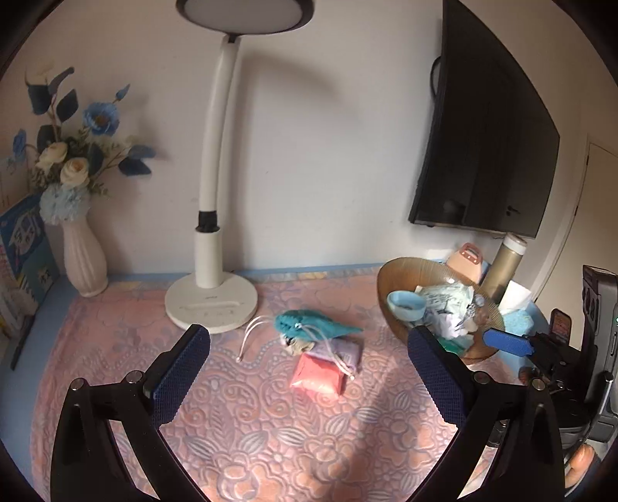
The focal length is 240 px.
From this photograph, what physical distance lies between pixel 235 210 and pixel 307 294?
20.5cm

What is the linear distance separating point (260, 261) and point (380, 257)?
0.308 meters

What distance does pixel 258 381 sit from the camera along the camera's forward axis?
10.57 inches

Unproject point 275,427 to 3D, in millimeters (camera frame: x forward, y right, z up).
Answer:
(218, -35, -193)

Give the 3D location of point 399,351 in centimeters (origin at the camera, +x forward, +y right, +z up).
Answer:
(33.9, 14.8, -15.0)

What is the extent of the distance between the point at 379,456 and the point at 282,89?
54.3 cm

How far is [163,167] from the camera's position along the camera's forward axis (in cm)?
33.2

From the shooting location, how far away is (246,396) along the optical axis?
0.247 metres

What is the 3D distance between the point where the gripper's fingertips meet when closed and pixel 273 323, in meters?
0.243

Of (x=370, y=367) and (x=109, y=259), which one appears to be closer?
(x=370, y=367)

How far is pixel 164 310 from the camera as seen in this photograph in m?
0.329

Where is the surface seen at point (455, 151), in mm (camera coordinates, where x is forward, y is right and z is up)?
(370, 296, 211)

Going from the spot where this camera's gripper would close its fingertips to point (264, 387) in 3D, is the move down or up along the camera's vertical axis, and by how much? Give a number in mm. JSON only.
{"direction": "down", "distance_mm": 127}

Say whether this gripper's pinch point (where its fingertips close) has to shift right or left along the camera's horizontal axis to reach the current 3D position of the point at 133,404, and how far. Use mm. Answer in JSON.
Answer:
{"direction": "left", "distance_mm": 52}

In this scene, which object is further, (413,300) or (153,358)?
(413,300)

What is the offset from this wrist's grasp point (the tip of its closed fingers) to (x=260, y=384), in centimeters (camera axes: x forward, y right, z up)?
(13.5, -5.7, -12.5)

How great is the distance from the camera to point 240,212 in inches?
16.71

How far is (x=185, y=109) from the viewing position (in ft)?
0.965

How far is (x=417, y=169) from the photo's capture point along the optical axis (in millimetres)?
491

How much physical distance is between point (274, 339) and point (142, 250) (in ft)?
1.029

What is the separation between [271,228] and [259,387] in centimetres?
29.8

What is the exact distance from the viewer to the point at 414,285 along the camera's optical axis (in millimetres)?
472

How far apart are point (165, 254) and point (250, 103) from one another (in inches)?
12.70

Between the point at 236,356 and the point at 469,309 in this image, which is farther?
the point at 469,309

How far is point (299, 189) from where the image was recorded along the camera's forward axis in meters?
0.437
